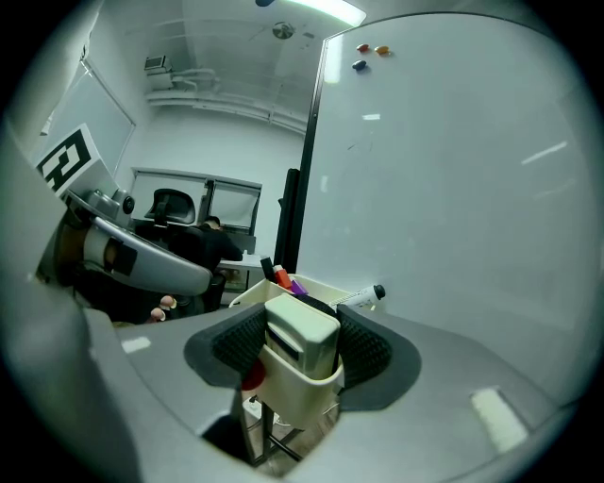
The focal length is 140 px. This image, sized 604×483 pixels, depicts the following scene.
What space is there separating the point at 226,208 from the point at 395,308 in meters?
2.285

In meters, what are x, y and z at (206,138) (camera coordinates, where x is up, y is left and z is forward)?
(1.452, 1.399, 1.588)

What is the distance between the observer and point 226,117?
1.622 meters

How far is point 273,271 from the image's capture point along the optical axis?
0.165 meters

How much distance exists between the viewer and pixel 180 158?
4.941 ft

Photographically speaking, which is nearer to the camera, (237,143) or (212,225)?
(212,225)

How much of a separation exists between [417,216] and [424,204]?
1.4cm

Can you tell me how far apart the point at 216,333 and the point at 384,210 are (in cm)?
16.7

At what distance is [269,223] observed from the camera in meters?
2.014

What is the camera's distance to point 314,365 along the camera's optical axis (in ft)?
0.214

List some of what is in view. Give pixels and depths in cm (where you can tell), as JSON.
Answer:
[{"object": "white eraser", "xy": [299, 329], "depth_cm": 7.0}, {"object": "white whiteboard box", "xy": [304, 393]}]

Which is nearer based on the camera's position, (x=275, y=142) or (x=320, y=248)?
(x=320, y=248)

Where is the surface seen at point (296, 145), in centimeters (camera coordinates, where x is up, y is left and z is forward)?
(146.6, 8.6, 203.6)

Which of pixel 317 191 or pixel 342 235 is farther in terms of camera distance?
pixel 317 191

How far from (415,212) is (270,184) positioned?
6.857 feet

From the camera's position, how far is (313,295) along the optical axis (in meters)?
0.173

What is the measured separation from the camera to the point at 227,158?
1.746m

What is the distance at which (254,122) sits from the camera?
1.774m
